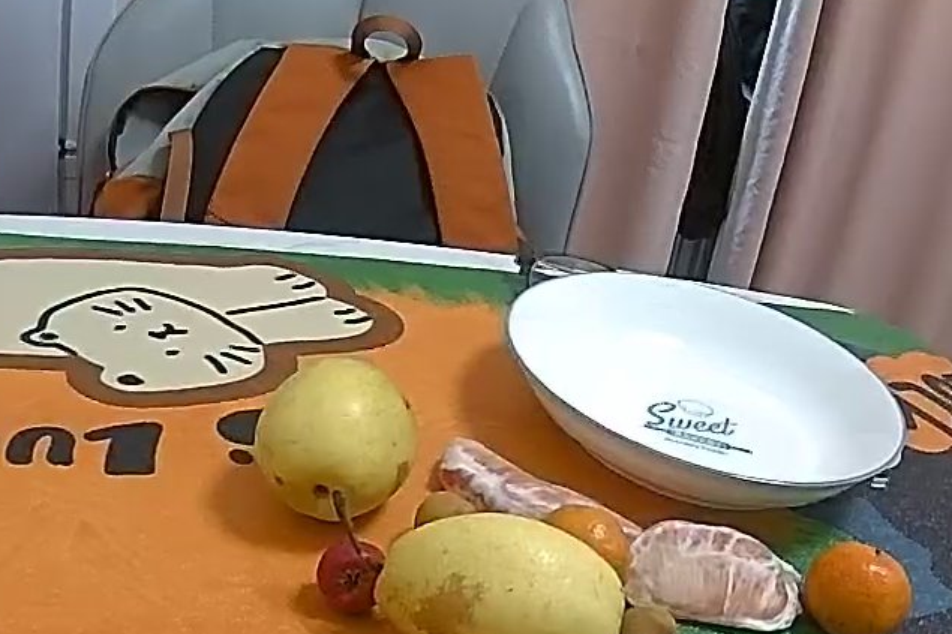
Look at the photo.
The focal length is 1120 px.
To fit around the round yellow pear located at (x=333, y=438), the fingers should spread 6.2 cm.
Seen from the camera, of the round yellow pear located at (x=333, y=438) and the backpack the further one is the backpack.
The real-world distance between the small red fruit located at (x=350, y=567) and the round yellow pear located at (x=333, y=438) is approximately 5.1 cm.
